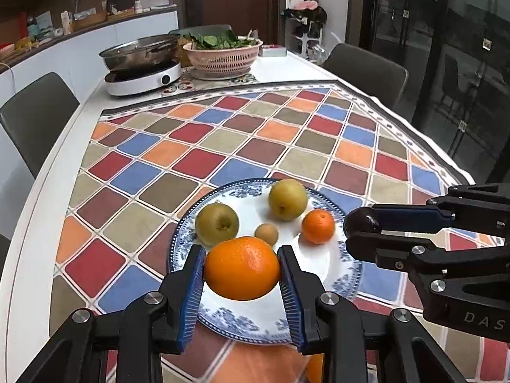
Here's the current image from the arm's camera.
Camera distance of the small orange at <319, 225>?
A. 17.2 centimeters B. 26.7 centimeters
B.
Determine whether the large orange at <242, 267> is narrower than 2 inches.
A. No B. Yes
B.
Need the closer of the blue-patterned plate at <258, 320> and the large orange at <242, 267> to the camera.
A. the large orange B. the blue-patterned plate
A.
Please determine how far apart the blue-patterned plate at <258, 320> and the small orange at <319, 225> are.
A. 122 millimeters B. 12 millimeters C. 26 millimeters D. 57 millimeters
A.
